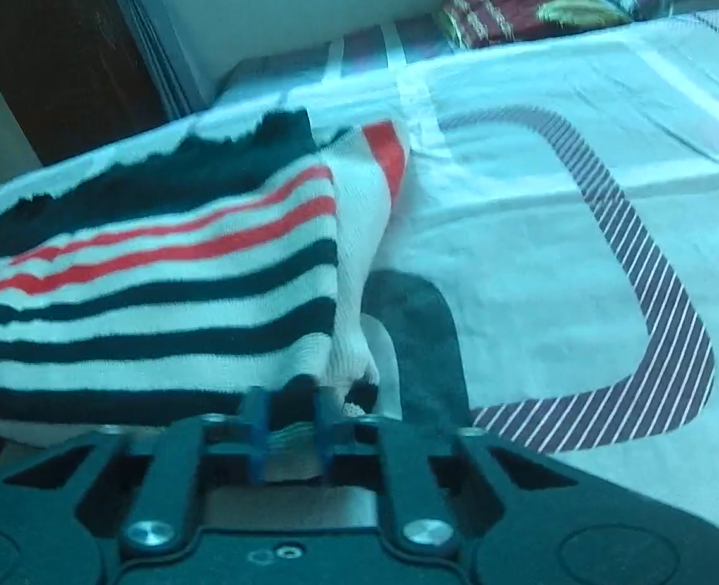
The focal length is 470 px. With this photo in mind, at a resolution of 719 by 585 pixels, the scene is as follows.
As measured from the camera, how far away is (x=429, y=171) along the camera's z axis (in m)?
0.284

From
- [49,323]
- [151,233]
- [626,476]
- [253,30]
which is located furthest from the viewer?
[253,30]

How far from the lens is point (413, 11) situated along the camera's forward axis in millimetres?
1585

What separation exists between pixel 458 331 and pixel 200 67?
6.265 feet

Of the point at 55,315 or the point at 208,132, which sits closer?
the point at 55,315

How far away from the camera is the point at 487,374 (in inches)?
6.98

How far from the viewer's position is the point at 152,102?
1.807 metres

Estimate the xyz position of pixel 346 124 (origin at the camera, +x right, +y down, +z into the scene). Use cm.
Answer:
(-0.8, -13.4, 35.7)

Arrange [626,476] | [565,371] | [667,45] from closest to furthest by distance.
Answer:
[626,476], [565,371], [667,45]

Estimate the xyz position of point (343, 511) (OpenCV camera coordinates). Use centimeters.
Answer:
(-0.4, 7.6, 15.2)

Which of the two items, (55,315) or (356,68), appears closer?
(55,315)

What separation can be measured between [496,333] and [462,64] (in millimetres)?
314

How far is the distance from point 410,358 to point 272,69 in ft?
5.202

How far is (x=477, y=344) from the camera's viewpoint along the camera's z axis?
18.8 centimetres

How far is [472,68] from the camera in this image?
386mm

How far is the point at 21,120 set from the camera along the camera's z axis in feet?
5.880

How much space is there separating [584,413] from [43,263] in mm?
346

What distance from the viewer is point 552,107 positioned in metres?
0.307

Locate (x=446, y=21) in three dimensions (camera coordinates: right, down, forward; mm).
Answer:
(306, -864, 1317)

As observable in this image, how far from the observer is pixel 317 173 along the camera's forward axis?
0.246 m

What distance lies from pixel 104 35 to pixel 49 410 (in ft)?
6.663

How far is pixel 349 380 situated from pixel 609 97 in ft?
0.992
